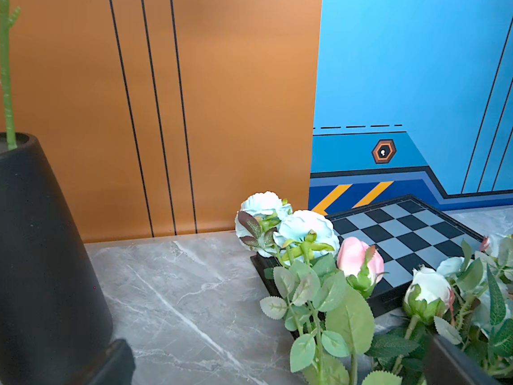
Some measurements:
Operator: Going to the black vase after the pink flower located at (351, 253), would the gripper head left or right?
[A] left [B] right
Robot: [A] left
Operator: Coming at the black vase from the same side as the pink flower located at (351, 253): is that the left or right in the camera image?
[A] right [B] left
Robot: [A] right
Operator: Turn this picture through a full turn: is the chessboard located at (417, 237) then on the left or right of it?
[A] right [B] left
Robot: [A] right
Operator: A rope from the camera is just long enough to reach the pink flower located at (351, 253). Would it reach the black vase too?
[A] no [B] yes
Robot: [B] yes
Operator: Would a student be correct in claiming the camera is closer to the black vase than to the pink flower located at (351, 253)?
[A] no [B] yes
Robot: [B] yes
